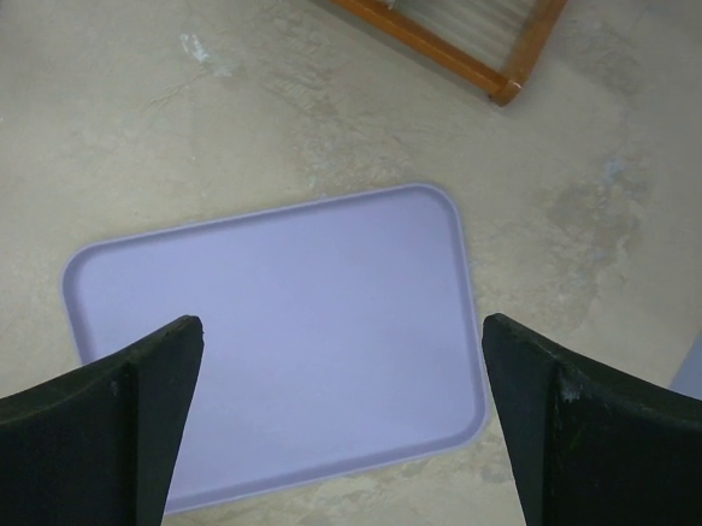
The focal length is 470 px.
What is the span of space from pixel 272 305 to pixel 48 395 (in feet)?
0.954

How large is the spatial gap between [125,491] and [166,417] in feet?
0.076

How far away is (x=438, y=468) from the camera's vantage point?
15.93 inches

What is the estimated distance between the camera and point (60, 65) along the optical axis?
0.342 m

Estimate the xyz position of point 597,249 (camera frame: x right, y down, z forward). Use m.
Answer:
(0.210, -0.011, 0.402)

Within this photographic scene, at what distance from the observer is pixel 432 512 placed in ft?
1.338

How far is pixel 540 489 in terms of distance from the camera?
106 millimetres

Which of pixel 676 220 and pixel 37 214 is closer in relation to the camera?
pixel 37 214

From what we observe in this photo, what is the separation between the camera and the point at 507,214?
391mm

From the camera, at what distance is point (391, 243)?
1.245 feet

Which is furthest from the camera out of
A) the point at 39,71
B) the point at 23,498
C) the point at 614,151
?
the point at 614,151

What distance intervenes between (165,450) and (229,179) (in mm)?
274

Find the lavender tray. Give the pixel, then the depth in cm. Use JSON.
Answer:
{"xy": [277, 338], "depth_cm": 37.6}

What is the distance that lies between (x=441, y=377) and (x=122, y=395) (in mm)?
330

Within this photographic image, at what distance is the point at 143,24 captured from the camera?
0.346 meters

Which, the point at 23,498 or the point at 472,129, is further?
the point at 472,129

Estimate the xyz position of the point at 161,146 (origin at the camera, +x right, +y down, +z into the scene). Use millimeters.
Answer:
(-143, -88, 355)

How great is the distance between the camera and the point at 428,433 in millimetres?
397
